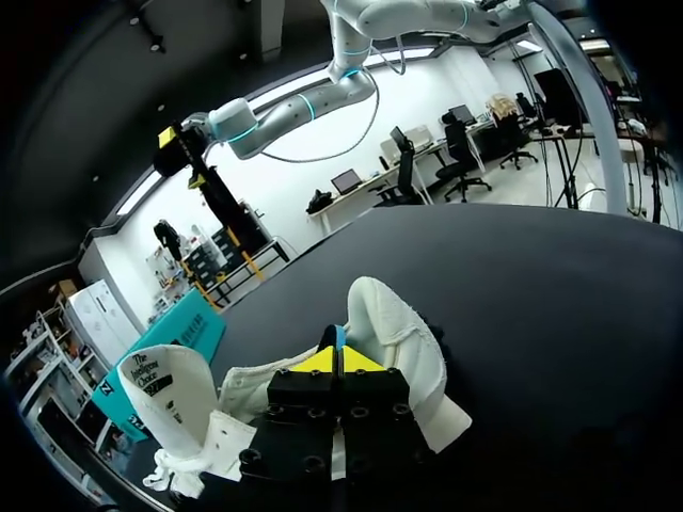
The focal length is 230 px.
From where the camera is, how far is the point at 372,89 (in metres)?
0.562

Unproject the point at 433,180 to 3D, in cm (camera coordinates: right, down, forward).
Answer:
(155.4, -133.3, 331.7)

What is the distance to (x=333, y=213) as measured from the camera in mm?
3069

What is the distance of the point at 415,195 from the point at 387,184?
648mm

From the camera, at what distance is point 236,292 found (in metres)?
3.024

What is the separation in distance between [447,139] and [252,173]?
2.708 m

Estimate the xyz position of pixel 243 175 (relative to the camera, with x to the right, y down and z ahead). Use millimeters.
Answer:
(-1317, -1189, 2752)

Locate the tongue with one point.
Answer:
[161,387]

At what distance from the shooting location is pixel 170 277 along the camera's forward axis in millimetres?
2690

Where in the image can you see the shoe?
(399, 326)

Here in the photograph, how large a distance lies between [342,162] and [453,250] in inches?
119.19

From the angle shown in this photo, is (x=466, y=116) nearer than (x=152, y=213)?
No

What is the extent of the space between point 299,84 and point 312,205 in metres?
1.873

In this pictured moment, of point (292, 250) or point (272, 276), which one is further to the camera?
point (292, 250)

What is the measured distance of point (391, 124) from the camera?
3055 millimetres

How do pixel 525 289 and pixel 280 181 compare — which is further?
pixel 280 181

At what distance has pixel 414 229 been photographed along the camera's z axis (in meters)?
0.480

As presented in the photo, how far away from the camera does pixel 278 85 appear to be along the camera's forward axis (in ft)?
7.618

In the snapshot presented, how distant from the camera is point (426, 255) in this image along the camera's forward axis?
1.165 feet
